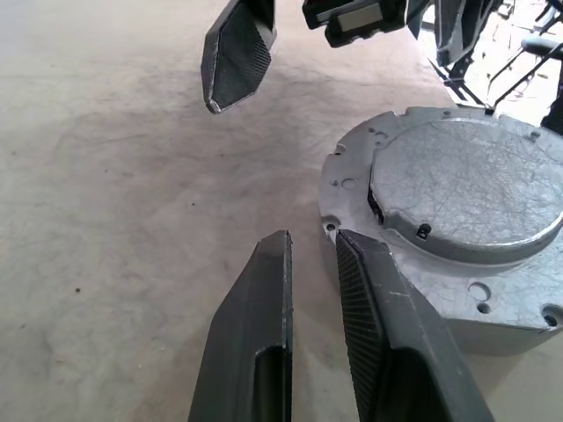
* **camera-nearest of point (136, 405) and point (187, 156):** point (136, 405)
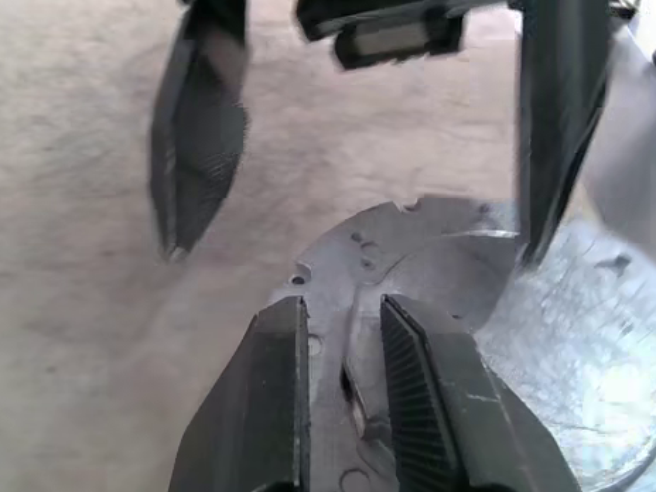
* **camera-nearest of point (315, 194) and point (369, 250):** point (369, 250)
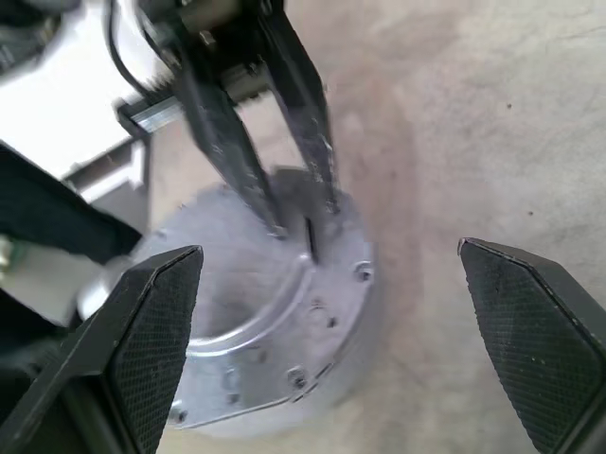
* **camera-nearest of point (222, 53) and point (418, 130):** point (222, 53)
